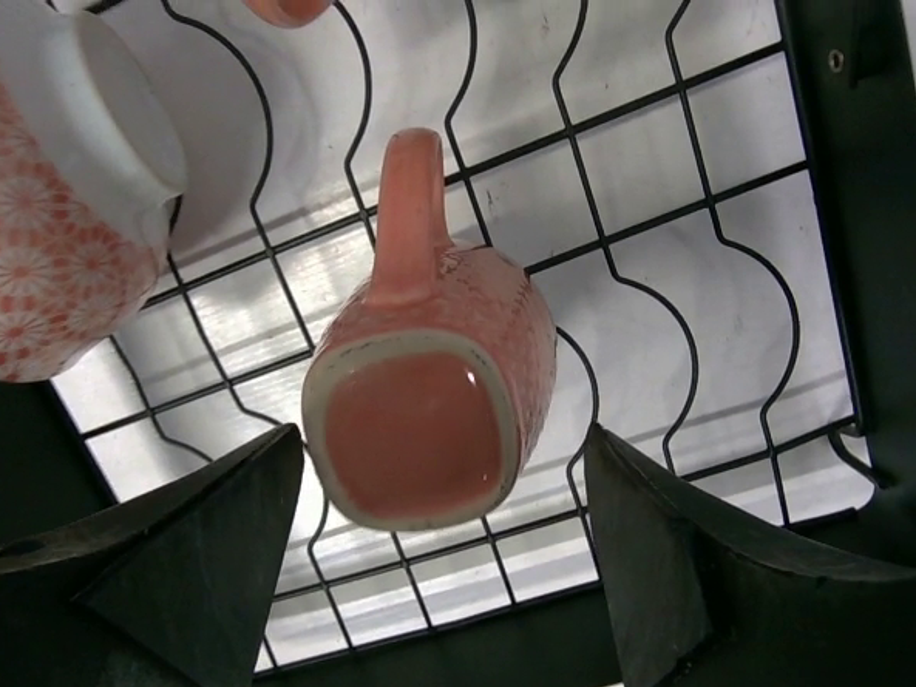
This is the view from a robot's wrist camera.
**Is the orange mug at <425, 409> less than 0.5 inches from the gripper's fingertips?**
No

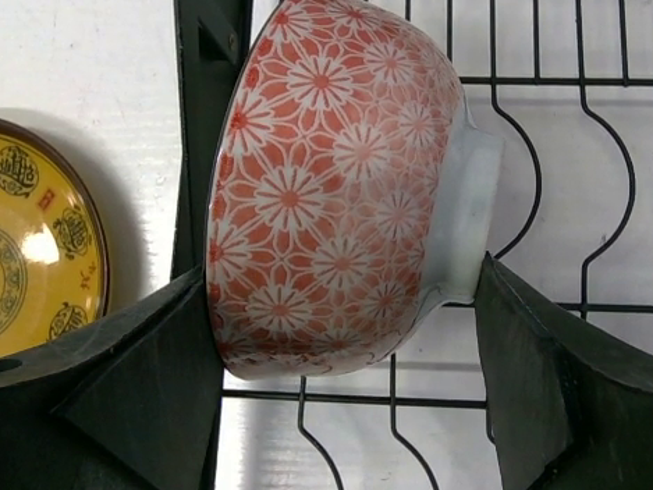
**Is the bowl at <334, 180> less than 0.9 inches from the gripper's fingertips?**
No

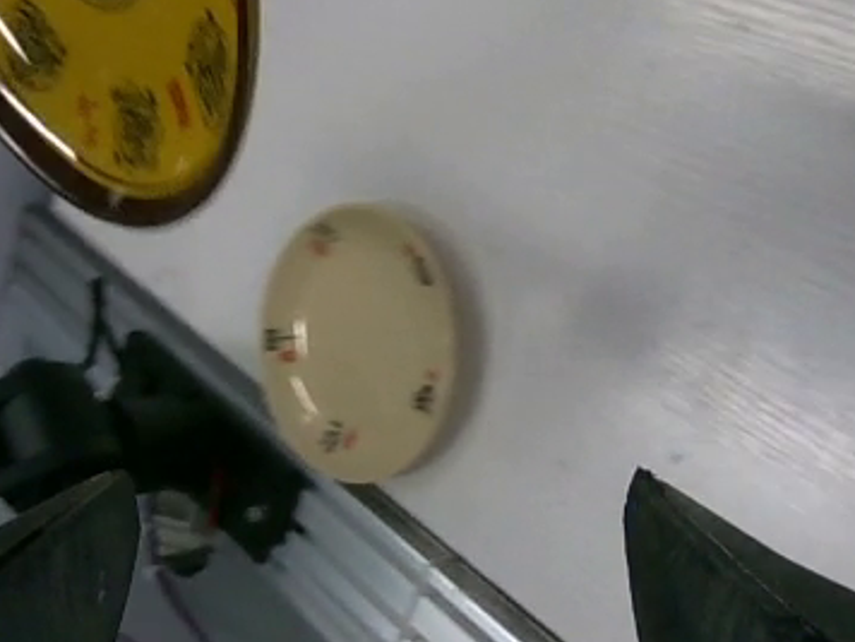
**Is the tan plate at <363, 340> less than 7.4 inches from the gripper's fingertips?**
No

